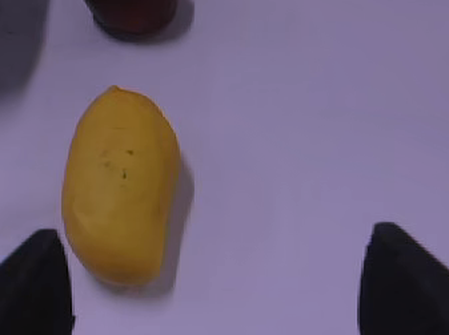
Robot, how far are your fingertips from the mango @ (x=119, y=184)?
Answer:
The fingertips are 18.9 centimetres from the mango @ (x=119, y=184).
